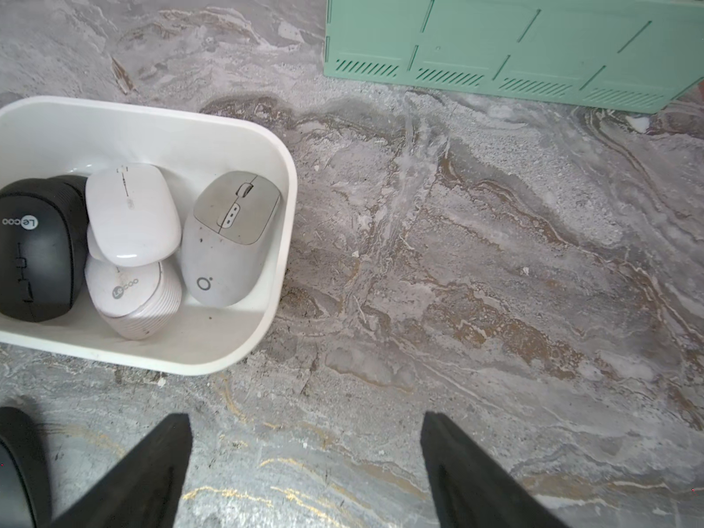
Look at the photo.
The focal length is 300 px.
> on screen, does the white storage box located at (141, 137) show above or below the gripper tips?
Above.
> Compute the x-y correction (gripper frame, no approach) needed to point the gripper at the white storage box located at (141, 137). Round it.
Left by 14 cm, up by 6 cm.
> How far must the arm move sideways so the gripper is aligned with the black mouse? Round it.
Left by 20 cm.
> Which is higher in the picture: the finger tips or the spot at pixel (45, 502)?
The finger tips.
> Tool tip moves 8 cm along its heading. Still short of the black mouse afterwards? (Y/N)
Y.
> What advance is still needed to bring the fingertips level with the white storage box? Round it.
20 cm.
